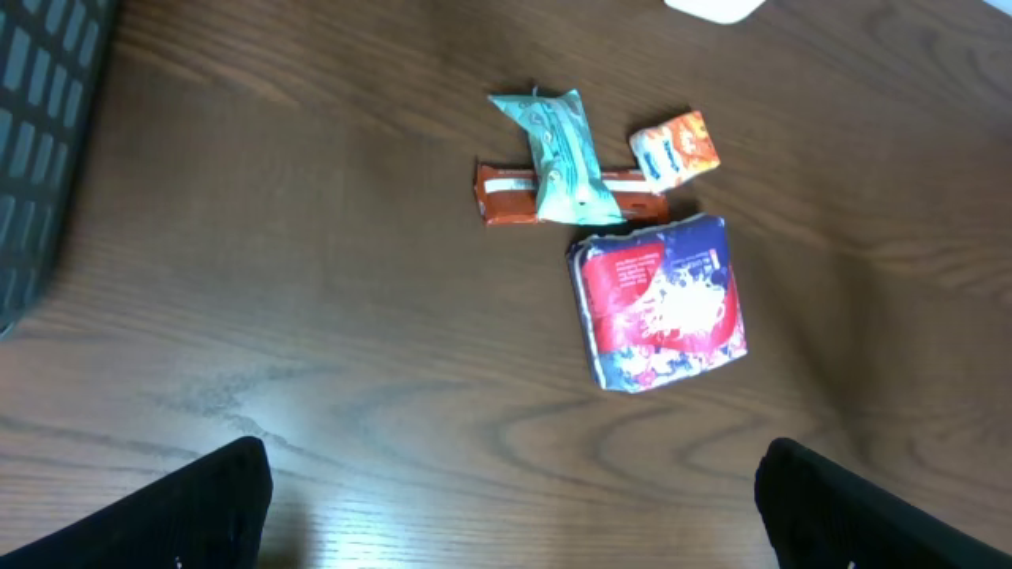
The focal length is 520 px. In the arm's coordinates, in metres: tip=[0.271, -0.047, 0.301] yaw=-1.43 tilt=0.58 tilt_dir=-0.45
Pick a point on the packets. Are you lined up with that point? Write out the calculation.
Packets: pixel (657, 302)
Spot straight below the gripper: (367, 336)
Error right in the picture ≈ 0.215 m
Error up in the picture ≈ 0.027 m
Picture right, in the arm's axes = (cos(yaw), sin(yaw)) = (cos(-1.43), sin(-1.43)) = (0.140, -0.990)
Picture up, in the arm's axes = (-sin(yaw), cos(yaw)) = (0.990, 0.140)
Move = error right × picture right + error up × picture up = 0.215 × (0.140, -0.990) + 0.027 × (0.990, 0.140) = (0.057, -0.209) m
Goal = tip + move = (0.271, -0.047) + (0.057, -0.209) = (0.328, -0.256) m
Distance to move = √(0.057² + (-0.209)²) = 0.217 m
Lined up (within 0.02 m)? 0.217 ≥ 0.02, so no
